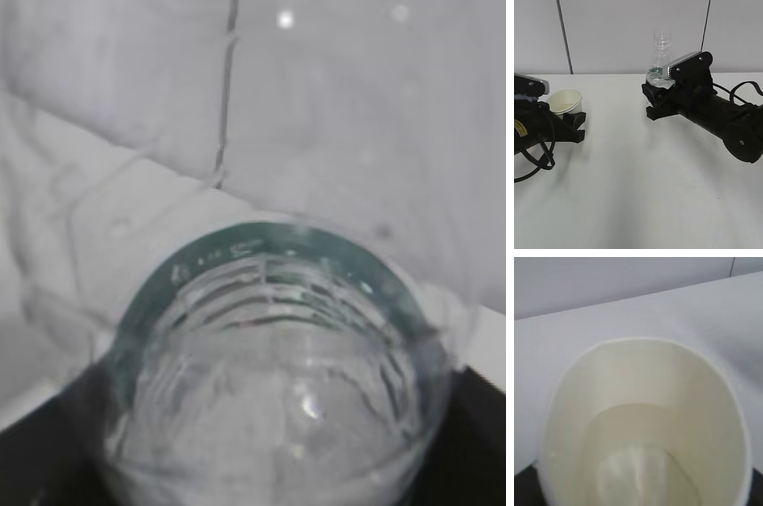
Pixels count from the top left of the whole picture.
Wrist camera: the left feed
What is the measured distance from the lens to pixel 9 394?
28.1 cm

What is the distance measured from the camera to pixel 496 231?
0.351m

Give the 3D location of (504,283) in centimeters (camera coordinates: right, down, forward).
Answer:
(18.0, 2.1, 36.4)

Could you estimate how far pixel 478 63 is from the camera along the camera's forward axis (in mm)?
312

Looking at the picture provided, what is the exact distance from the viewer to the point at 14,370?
295mm

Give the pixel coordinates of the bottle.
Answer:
(276, 349)

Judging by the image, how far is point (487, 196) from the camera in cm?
34.4

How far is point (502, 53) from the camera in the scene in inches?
11.87

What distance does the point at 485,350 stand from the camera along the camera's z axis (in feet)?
1.077

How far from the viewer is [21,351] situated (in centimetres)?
30.7

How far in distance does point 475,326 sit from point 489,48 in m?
0.178

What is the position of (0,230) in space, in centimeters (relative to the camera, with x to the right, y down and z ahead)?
(-19.2, -1.8, 40.7)

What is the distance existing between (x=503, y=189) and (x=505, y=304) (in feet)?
0.291
